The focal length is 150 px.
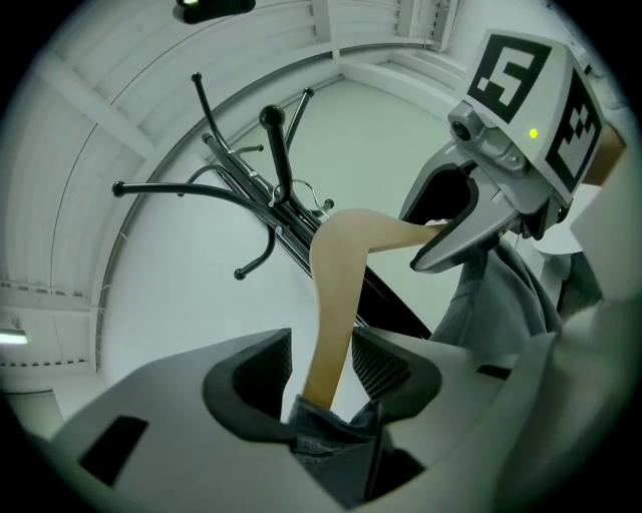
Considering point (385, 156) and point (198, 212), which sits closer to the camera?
point (198, 212)

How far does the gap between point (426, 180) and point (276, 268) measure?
511 millimetres

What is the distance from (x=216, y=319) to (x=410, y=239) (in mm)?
736

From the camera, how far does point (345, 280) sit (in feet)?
0.342

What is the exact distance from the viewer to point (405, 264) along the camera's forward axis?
2.179 ft

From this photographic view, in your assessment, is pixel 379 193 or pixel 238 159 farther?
pixel 379 193

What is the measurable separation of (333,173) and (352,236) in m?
0.825

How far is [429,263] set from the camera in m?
0.115

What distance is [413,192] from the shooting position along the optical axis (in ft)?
0.496

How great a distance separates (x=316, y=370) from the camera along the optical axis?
8.0 centimetres

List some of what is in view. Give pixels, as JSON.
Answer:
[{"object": "cloth", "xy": [331, 436]}]

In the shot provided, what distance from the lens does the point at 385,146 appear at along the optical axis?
80.5cm

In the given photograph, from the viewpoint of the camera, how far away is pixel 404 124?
83.0cm

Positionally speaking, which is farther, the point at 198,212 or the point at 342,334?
the point at 198,212

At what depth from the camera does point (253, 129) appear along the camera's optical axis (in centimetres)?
96.1

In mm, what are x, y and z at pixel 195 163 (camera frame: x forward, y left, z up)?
(726, 832, 608)

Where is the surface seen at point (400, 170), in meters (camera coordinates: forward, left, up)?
(0.765, -0.464, 0.505)

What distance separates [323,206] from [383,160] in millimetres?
780
